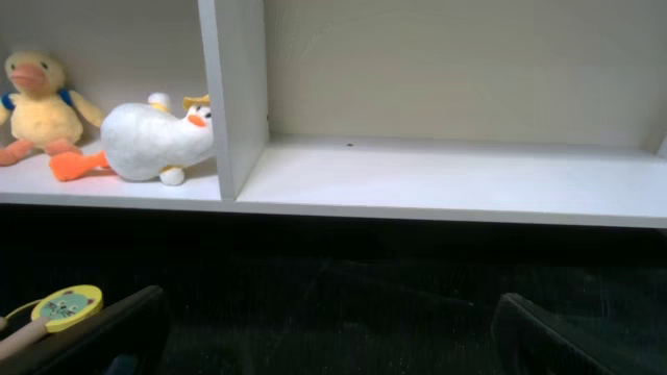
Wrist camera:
To come in line with the gripper, should the yellow plush duck at (47, 128) be moved right or left in this photo?
Right
Taking the yellow plush duck at (47, 128) as the fixed target, in which direction, right or left, must the white plush duck at (156, 144) travel within the frame?
Left
